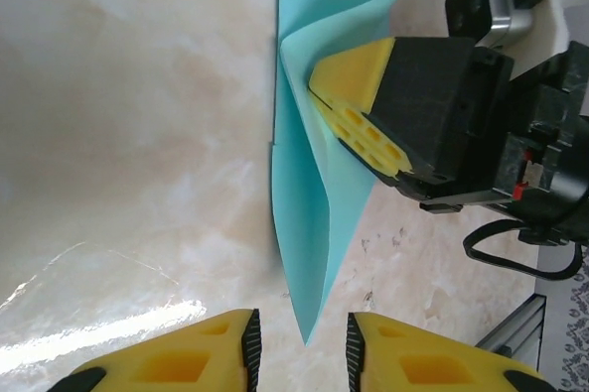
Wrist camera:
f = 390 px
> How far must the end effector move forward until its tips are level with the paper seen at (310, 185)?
Around 110 mm
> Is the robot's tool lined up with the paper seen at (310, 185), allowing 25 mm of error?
Yes
